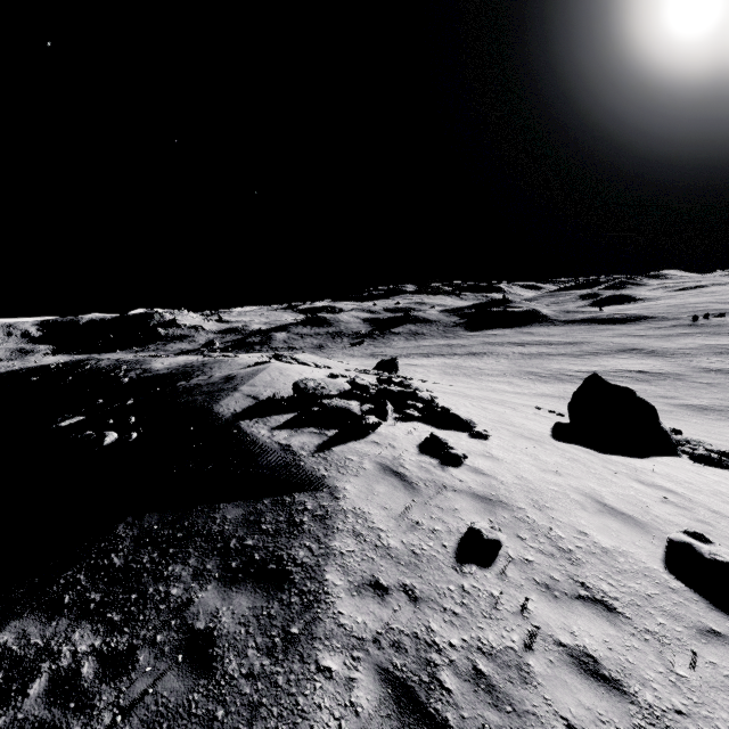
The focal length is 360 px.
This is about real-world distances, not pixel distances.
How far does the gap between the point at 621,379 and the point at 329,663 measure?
175 ft

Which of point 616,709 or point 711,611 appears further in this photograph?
point 711,611

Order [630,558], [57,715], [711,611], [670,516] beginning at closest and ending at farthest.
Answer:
1. [57,715]
2. [711,611]
3. [630,558]
4. [670,516]

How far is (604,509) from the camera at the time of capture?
702 cm

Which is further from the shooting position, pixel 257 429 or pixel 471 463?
pixel 257 429

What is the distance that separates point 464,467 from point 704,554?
154 inches

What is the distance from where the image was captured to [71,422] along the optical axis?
15938mm

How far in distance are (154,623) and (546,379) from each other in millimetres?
49922

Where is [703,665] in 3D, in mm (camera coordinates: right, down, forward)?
(3755, 3339, 4039)

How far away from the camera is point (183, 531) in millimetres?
5910

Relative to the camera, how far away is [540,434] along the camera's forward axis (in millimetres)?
12031

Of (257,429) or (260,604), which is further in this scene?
(257,429)

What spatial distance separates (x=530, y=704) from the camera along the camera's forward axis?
342 centimetres

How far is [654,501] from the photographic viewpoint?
25.6 feet

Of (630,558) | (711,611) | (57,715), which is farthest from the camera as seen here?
(630,558)

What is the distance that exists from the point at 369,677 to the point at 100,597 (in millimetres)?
3710

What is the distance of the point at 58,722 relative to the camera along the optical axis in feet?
11.0

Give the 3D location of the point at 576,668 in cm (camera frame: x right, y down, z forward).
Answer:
(222, 317, 380)

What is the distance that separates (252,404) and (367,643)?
7.70 metres

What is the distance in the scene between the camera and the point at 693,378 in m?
44.6

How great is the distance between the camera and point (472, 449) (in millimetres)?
9047

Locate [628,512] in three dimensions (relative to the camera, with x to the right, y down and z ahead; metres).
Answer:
(5.13, 2.87, 7.09)

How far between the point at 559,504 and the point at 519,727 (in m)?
4.46
